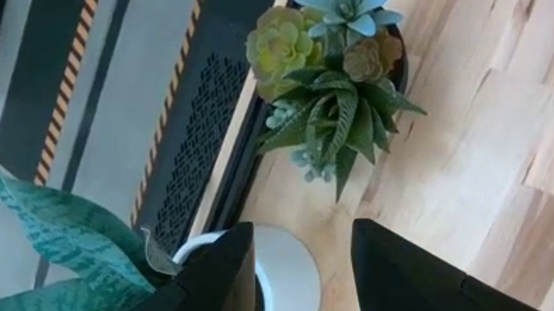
In this wrist-cam shot, is the small succulent plant at (334,121) on the left or the right side of the fingers?
Answer: I'm going with right.
How far are the gripper fingertips from the white pot at (288,276), in cm?
Answer: It's 22.5 cm.
